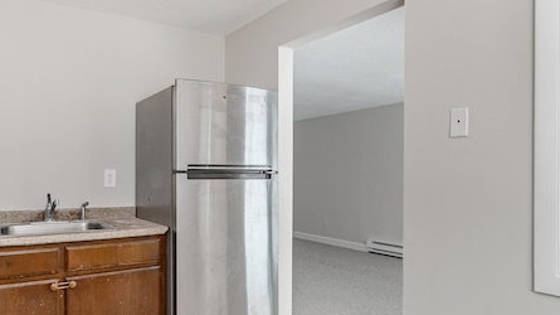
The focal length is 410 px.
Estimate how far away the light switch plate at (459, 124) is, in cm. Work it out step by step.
Edges: (459, 107), (459, 137)
Actual size ~ 12.4 cm
Size in the image = 137 - 107 = 30 px
Depth = focal length * actual size / size in the image = 410 * 12.4 / 30 = 169.5 cm
